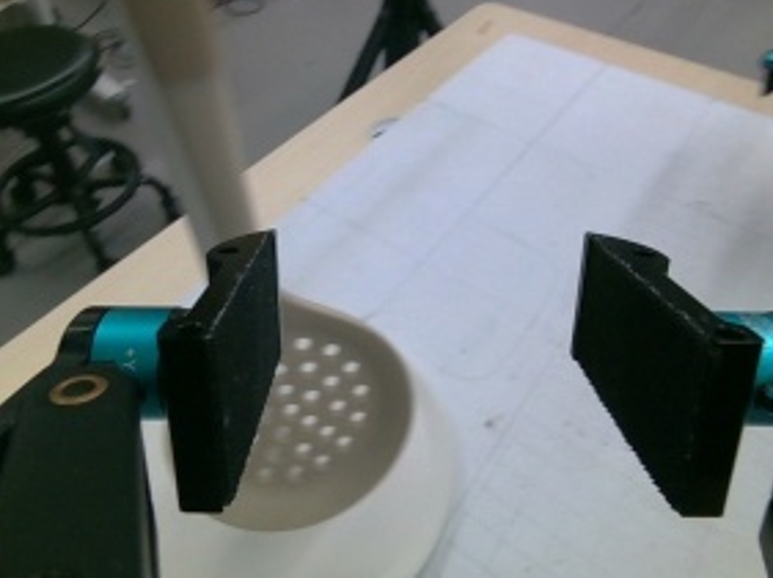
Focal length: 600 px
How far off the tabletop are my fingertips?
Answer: I'd estimate 28.1 centimeters.
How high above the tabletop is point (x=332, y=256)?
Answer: It's 0.0 centimeters up.
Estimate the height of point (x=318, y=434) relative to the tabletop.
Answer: It's 13.5 centimeters up.
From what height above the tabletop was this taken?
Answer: It's 36.8 centimeters up.
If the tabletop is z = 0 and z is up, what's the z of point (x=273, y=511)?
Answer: It's 12.0 centimeters up.
